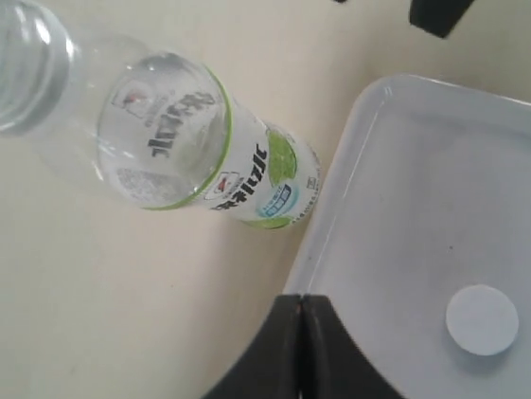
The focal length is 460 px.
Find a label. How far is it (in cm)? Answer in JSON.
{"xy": [180, 146], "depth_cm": 17.1}
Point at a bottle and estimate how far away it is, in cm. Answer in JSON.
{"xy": [135, 120], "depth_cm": 15.4}
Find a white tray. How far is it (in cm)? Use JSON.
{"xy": [457, 189], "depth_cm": 29.6}
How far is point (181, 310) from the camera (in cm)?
34.6
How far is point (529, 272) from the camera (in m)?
0.28
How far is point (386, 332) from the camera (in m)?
0.30
